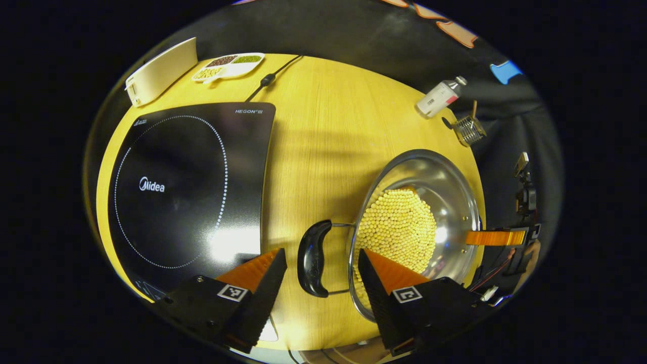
Which is the closer of the two, the point at (272, 203) or the black induction cooktop @ (187, 187)?
the black induction cooktop @ (187, 187)
Which is the closer of the two, the point at (214, 199) or the point at (261, 147)?
the point at (214, 199)
Which is the closer of the two, the white bottle @ (440, 96) or the point at (306, 221)?
the point at (306, 221)
